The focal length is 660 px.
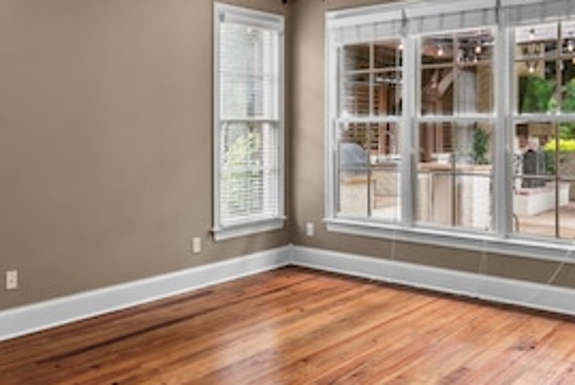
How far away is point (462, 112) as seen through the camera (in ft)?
17.3

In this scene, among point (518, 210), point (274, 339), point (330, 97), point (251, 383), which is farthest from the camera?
point (330, 97)

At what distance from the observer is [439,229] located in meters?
5.47

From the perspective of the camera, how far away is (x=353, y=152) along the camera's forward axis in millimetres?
5995

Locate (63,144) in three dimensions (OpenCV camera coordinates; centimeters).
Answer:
(-152, -34, 449)

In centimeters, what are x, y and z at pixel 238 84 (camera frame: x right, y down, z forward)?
(-43, -97, 577)

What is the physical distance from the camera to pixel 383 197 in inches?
230

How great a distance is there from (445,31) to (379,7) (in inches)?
26.7

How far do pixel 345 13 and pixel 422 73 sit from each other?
93 centimetres

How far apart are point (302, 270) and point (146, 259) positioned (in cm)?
164

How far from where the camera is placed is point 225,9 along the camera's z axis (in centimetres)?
551

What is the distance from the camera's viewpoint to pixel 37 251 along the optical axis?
440cm

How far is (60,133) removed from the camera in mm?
4467

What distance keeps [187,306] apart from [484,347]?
2140mm

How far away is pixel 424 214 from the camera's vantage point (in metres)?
5.60

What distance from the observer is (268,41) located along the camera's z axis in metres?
6.04

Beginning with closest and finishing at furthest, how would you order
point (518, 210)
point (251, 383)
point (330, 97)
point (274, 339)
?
point (251, 383), point (274, 339), point (518, 210), point (330, 97)

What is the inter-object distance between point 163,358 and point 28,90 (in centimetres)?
191

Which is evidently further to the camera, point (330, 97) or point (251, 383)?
point (330, 97)

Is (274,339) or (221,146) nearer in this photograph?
(274,339)

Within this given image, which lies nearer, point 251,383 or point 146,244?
point 251,383

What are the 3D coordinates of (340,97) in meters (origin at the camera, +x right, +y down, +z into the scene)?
(0.50, -0.89, 6.01)

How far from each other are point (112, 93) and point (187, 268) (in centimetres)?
155
